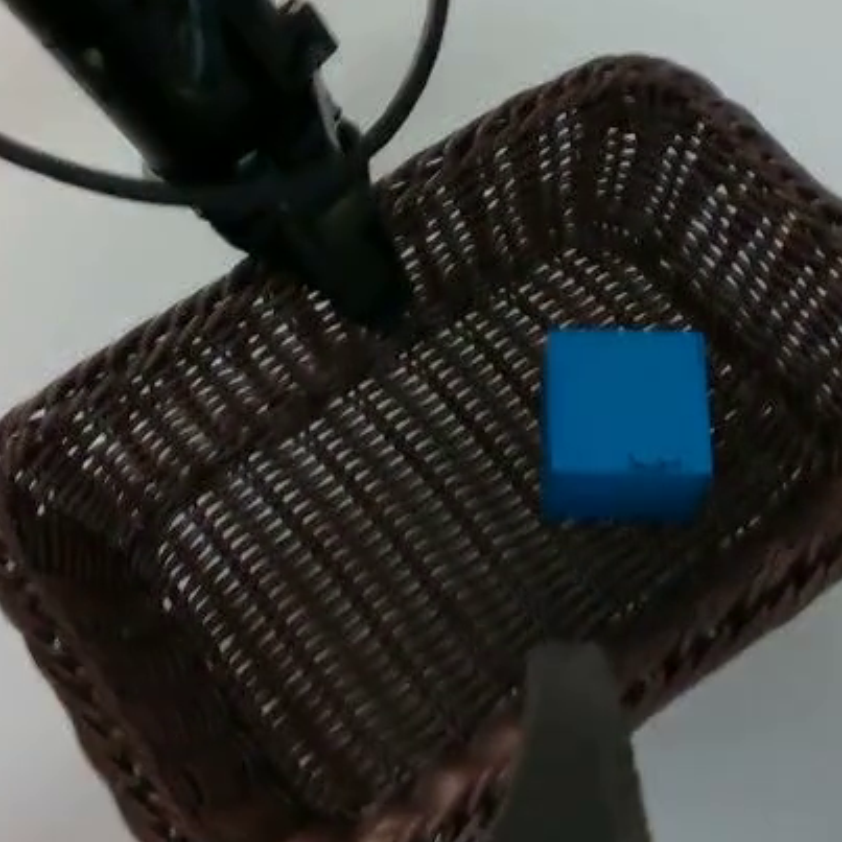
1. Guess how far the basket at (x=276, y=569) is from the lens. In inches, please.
The basket at (x=276, y=569) sits about 19.1 inches away.
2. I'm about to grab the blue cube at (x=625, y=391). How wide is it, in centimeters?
Roughly 5.8 centimeters.
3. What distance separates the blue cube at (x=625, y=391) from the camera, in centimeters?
The depth is 45.6 centimeters.
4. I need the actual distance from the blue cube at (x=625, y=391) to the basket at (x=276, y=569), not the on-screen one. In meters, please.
Around 0.148 meters, point to point.
